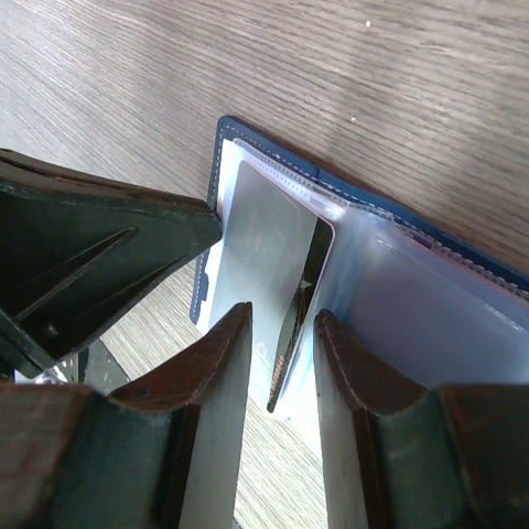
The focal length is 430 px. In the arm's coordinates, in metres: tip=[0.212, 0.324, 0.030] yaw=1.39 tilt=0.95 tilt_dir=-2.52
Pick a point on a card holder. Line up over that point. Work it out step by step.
Card holder: pixel (445, 313)
Going straight down, the gripper lands at: (297, 310)
Error right in the picture ≈ 0.054 m
Error up in the picture ≈ 0.013 m
Picture right, in the arm's axes = (cos(yaw), sin(yaw)) = (cos(1.39), sin(1.39)) = (0.180, 0.984)
Picture up, in the arm's axes = (-sin(yaw), cos(yaw)) = (-0.984, 0.180)
Move = error right × picture right + error up × picture up = 0.054 × (0.180, 0.984) + 0.013 × (-0.984, 0.180) = (-0.003, 0.055) m
New position = tip + move = (0.212, 0.324) + (-0.003, 0.055) = (0.209, 0.379) m
Length of the move = √((-0.003)² + 0.055²) = 0.055 m
Lined up already (within 0.02 m)? 0.055 ≥ 0.02, so no
